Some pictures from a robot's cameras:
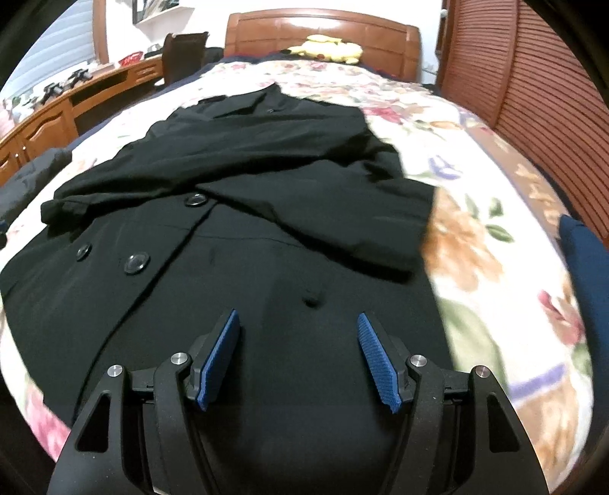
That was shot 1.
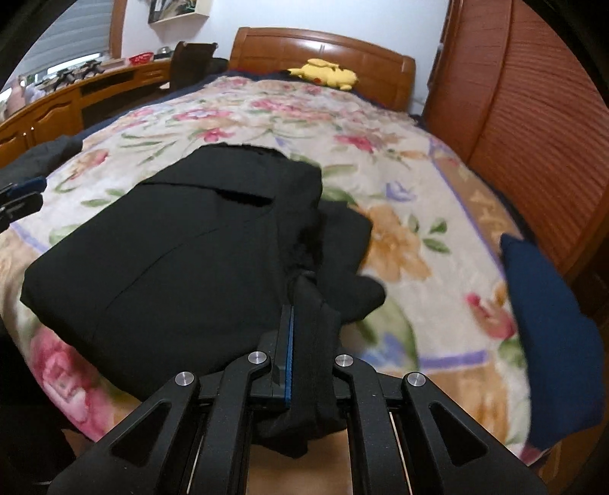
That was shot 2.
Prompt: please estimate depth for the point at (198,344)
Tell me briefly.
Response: I'd say 114 millimeters.

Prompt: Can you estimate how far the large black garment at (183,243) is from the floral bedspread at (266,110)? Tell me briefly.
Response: Roughly 800 millimeters.

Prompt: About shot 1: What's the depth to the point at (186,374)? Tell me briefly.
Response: I'd say 68 millimeters.

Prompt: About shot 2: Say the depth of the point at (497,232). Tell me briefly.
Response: Approximately 340 millimeters.

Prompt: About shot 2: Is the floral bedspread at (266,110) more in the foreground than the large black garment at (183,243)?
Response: No.

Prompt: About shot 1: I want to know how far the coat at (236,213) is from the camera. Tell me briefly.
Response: It's roughly 199 millimeters from the lens.

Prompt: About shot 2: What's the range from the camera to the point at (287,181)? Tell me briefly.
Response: It's roughly 218 millimeters from the lens.

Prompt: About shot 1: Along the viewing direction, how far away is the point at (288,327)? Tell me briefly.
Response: About 129 millimeters.

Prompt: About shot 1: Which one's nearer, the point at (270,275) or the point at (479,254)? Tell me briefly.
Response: Closer: the point at (270,275)

